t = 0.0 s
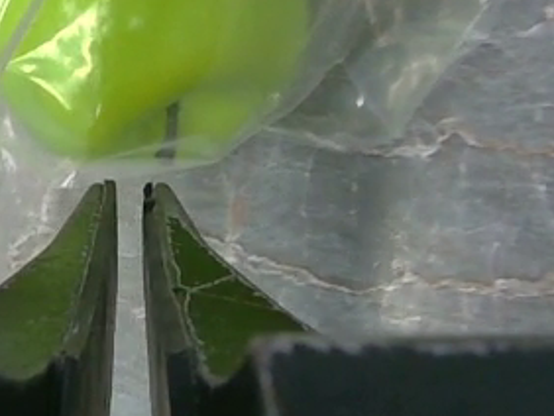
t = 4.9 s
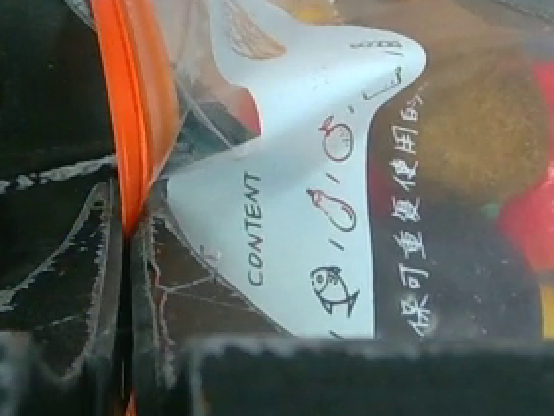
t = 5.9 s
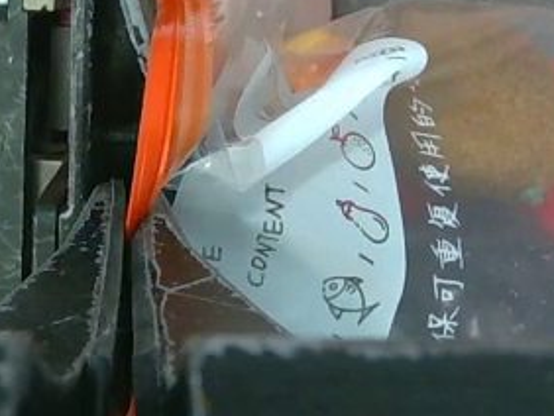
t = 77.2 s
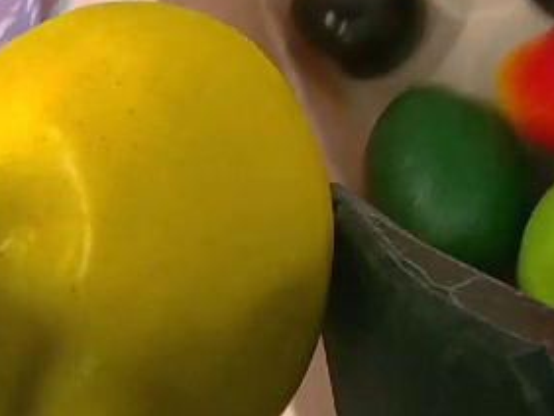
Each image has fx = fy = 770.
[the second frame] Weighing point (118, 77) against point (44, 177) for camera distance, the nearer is point (118, 77).
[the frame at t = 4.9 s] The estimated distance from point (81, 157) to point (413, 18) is 20.7 centimetres.
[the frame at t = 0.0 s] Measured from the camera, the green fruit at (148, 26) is 14.4 centimetres away.
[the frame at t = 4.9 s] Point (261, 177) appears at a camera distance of 16.0 centimetres.
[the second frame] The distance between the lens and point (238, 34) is 15.9 centimetres.
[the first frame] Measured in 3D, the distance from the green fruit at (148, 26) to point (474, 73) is 11.0 centimetres.
